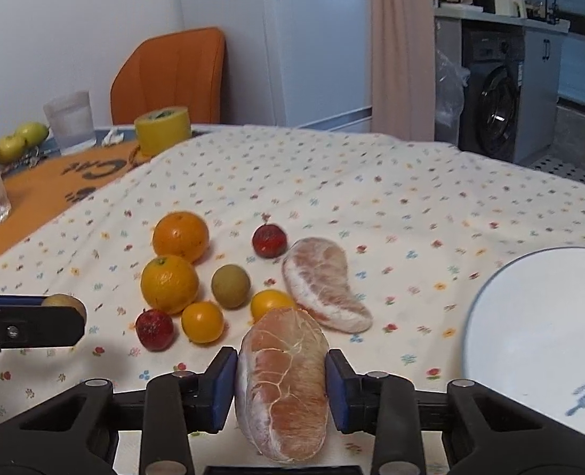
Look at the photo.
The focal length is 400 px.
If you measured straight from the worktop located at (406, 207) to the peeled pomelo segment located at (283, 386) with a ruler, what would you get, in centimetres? 26 centimetres
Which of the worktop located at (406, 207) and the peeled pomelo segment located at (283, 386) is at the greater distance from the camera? The worktop
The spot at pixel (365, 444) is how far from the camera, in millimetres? 163 millimetres
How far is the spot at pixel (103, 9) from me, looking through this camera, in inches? 41 inches
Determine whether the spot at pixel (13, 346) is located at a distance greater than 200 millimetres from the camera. Nope
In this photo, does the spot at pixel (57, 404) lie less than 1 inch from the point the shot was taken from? Nope
